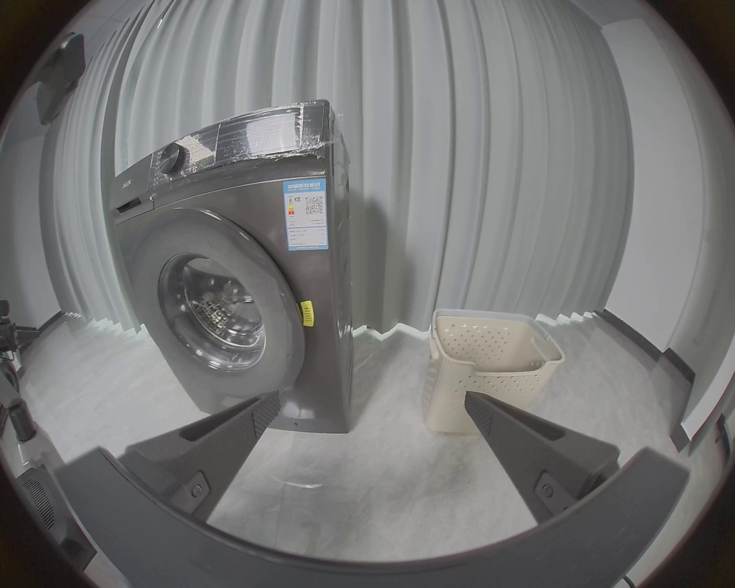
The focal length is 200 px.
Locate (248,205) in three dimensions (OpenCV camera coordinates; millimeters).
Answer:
(-192, -141, 274)

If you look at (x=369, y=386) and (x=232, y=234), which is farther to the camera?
(x=369, y=386)

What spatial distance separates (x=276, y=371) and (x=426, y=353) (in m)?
0.736

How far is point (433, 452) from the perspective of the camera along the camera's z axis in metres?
0.508

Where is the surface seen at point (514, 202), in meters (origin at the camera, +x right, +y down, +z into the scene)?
(0.724, -0.450, 0.791)

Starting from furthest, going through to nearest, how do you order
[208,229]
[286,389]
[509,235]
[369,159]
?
[509,235] → [369,159] → [286,389] → [208,229]

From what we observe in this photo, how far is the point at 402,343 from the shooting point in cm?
102.7

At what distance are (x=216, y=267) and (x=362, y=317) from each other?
2.671ft

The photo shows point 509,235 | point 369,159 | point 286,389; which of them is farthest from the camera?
point 509,235

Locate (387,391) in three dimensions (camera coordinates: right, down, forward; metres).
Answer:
(0.078, 0.393, 0.745)

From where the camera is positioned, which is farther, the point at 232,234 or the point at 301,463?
the point at 301,463

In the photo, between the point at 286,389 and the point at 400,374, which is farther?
the point at 400,374

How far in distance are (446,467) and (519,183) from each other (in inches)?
48.10

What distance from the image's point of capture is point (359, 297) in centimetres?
101.4

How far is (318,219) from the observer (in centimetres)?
29.1

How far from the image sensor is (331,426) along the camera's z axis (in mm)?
544

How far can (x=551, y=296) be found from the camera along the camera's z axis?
1003mm

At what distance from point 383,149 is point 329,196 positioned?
2.045ft

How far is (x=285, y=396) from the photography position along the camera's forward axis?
476mm

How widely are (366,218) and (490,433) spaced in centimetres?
87.9

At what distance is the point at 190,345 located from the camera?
1.357ft

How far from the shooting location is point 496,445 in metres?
0.066

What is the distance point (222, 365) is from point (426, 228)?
3.058ft
